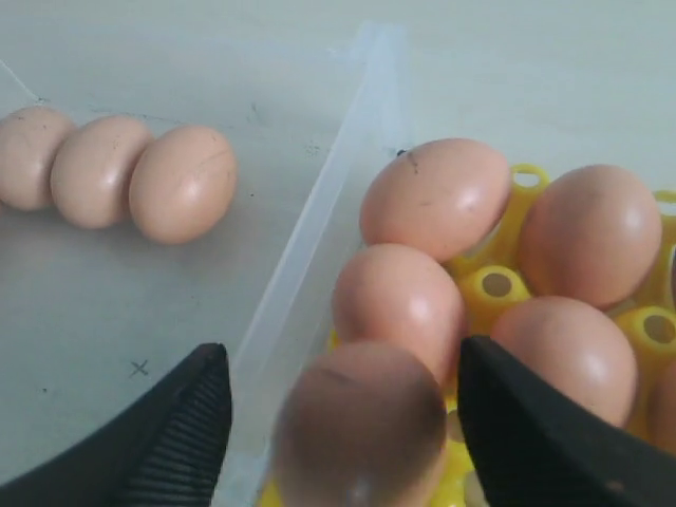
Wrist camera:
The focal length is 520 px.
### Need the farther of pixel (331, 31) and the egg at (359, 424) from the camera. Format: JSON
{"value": "pixel (331, 31)"}

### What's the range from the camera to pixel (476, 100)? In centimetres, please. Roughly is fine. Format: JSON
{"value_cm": 28}

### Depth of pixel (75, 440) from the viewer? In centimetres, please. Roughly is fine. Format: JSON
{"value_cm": 22}

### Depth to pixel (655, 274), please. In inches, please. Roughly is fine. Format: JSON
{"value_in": 7}

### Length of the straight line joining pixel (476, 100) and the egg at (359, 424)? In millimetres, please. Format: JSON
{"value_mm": 217}

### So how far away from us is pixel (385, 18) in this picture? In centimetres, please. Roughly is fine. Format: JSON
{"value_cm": 32}

